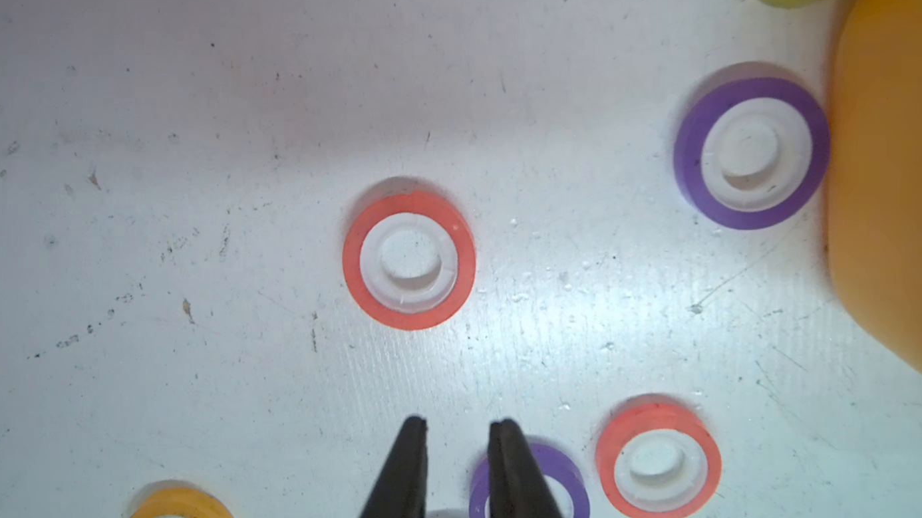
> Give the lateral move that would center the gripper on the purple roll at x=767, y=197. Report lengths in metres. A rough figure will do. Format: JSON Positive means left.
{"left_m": -0.12}
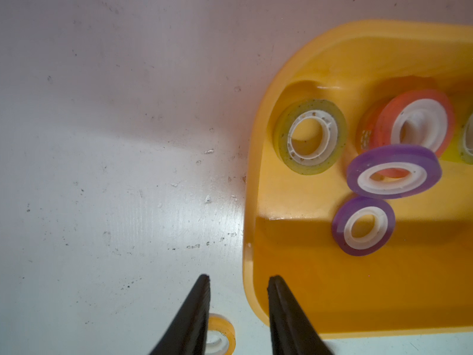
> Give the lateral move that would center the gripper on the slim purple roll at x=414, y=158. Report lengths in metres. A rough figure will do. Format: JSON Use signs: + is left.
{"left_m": -0.12}
